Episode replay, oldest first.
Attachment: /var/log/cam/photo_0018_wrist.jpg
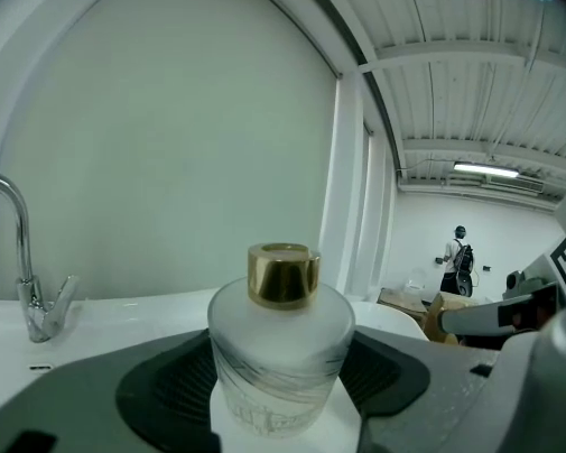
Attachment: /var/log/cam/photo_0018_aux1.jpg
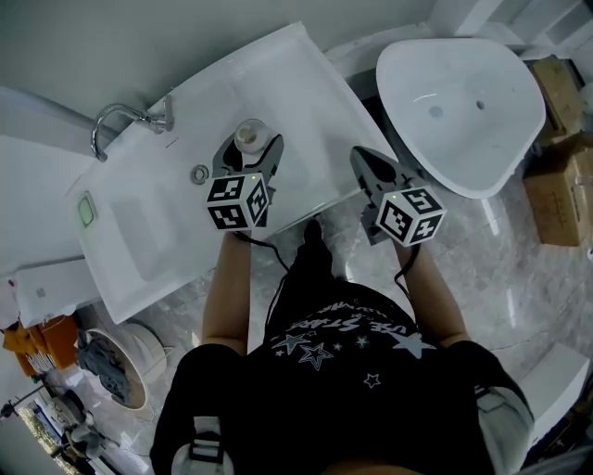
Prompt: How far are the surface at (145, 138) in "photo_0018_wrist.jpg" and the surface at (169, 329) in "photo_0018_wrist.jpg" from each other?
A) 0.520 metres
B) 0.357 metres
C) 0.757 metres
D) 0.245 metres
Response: A

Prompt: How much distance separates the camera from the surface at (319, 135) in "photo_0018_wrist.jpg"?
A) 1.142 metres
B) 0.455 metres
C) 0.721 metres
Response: A

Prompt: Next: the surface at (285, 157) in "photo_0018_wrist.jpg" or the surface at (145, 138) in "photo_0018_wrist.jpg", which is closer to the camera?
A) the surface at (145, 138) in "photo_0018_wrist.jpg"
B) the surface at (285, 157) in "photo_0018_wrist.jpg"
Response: A

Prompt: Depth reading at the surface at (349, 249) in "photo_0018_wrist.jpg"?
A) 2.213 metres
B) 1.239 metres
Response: B

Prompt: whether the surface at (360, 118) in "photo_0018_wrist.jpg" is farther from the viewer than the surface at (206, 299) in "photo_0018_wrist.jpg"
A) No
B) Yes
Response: B

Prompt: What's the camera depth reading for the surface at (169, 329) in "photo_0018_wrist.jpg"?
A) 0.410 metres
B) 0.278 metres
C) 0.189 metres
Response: B

